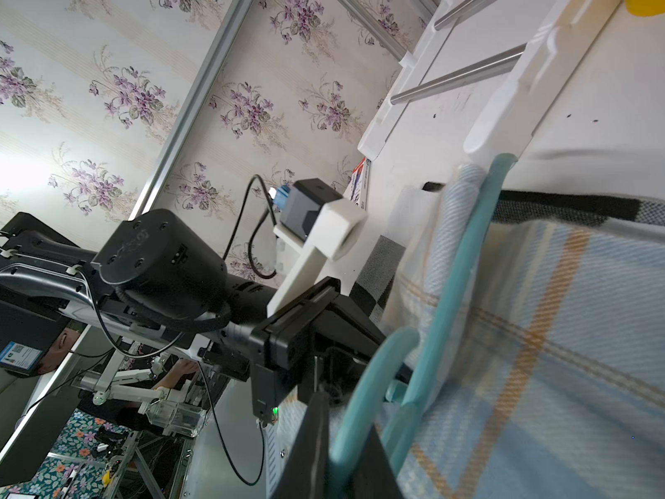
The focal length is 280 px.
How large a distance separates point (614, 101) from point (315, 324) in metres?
0.281

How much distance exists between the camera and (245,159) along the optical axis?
688mm

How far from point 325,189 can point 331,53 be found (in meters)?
0.641

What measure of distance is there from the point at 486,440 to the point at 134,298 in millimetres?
233

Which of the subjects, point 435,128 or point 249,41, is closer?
point 435,128

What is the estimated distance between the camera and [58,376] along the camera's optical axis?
68.9 cm

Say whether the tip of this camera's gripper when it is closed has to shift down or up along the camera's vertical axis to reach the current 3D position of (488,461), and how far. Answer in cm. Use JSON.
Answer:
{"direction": "down", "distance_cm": 6.2}

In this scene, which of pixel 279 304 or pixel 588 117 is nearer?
pixel 279 304

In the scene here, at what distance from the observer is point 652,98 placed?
19.8cm

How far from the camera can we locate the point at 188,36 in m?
0.597

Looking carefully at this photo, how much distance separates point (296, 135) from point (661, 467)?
0.718m

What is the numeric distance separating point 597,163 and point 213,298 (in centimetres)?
30.1

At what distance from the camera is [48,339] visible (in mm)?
727

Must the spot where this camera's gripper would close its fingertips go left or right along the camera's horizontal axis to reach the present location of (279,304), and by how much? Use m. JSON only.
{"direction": "left", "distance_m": 0.036}

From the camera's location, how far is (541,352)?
158mm

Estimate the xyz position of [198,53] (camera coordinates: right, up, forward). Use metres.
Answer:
(-0.295, 0.401, 0.608)

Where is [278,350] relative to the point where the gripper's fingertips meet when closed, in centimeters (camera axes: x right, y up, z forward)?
(-3.2, -0.5, 6.8)

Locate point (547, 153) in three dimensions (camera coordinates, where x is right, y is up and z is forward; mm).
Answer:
(193, 80, 251)

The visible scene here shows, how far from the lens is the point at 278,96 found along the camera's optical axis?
66.7 centimetres

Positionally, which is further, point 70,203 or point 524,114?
point 70,203

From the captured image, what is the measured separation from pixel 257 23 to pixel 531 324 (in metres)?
0.738

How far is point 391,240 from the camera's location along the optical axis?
0.392m

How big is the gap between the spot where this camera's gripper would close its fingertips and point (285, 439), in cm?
35.7

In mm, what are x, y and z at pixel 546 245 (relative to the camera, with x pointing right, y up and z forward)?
(134, 2, 175)

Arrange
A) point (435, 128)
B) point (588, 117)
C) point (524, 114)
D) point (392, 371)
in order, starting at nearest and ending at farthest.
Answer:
point (392, 371)
point (588, 117)
point (524, 114)
point (435, 128)

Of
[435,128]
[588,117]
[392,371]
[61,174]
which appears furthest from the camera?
[61,174]

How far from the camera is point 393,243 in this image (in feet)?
1.255
